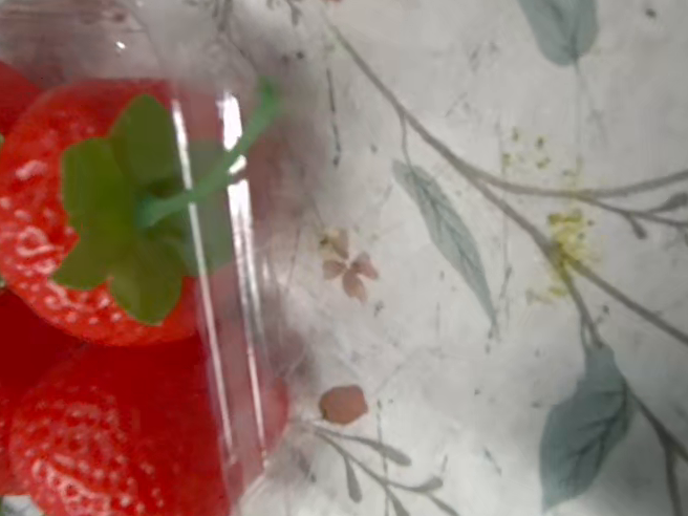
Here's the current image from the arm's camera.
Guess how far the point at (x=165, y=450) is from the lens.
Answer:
~118 millimetres
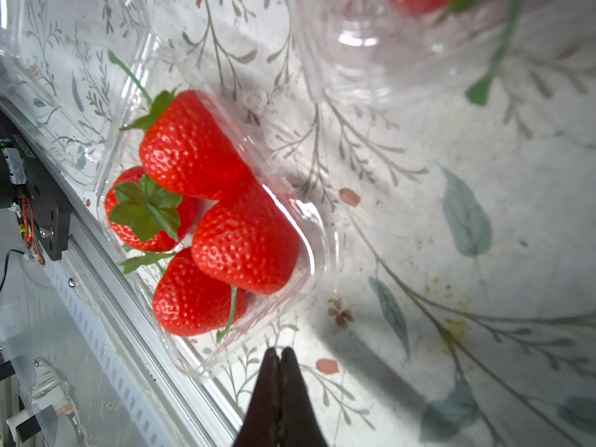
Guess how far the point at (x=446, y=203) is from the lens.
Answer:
~81 millimetres
